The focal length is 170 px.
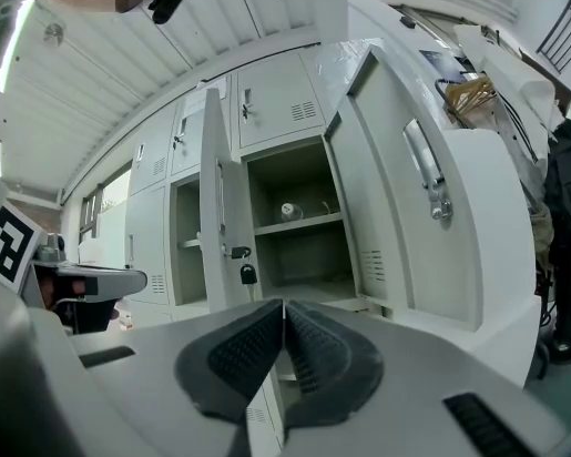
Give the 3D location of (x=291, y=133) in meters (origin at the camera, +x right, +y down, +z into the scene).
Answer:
(0.016, -0.268, 0.432)

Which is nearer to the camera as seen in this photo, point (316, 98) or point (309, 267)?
point (316, 98)

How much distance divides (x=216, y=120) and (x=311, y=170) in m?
0.47

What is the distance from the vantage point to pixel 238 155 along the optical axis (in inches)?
18.18

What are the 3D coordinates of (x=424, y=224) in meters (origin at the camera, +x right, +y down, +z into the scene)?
(0.186, -0.003, 0.189)

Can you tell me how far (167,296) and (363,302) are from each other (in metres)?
0.58

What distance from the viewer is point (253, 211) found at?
48.5 cm

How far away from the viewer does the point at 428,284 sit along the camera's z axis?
0.610 feet

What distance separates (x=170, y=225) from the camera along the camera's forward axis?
50.1 centimetres

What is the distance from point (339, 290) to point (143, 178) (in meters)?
0.87

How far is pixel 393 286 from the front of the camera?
0.802 feet

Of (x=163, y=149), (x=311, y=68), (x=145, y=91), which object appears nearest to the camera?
(x=311, y=68)

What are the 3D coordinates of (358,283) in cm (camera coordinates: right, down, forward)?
(16.3, 12.4, 35.3)

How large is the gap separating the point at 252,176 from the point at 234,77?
0.46m

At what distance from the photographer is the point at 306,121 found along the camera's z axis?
1.396 feet

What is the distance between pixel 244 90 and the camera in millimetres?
496

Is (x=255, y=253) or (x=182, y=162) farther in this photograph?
(x=182, y=162)

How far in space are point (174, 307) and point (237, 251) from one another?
44.4cm

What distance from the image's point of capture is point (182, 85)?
3.767ft

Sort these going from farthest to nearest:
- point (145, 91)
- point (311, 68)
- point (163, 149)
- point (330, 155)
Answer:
1. point (145, 91)
2. point (163, 149)
3. point (311, 68)
4. point (330, 155)

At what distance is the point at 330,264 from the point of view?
0.76m

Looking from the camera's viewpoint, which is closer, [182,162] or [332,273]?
[182,162]

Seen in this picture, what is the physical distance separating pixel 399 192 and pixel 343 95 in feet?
0.76
